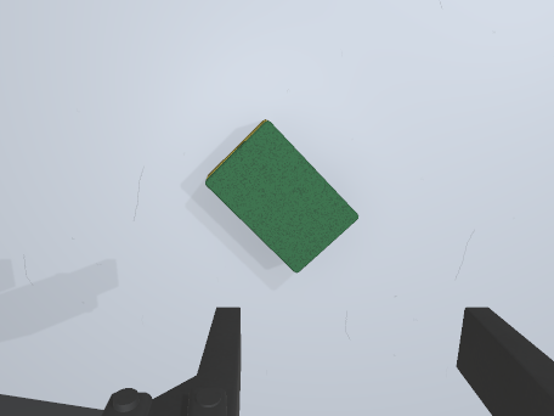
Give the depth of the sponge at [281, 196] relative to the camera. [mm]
277
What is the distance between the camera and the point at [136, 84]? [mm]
276
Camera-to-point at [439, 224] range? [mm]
317
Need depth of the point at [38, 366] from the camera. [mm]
317
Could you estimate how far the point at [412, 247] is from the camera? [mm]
320
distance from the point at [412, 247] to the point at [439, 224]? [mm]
25
